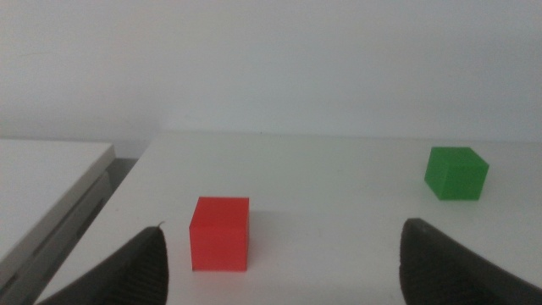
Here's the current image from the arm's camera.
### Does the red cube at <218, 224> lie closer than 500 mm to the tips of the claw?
Yes

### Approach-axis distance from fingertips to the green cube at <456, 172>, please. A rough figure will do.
32 cm

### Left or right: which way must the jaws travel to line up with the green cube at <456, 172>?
Right

